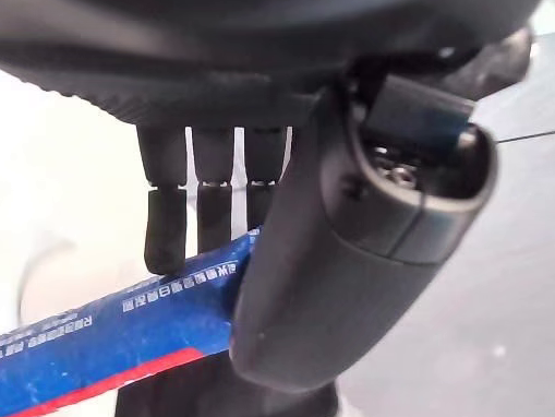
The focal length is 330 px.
Query: i need the depth for the surface at (105, 380)
[m]
Result: around 0.110 metres
Query: Compute the depth of the surface at (153, 359) in camera coordinates. [m]
Result: around 0.112 metres
Query: For this photo, is the surface at (446, 117) or the surface at (158, 193) closer to the camera?
Result: the surface at (446, 117)
Query: Estimate the camera's range to the surface at (335, 358). [m]
Result: around 0.072 metres
Query: If I drew a straight line from the surface at (446, 117) to the surface at (318, 191), how long would it be? [m]
Result: around 0.022 metres
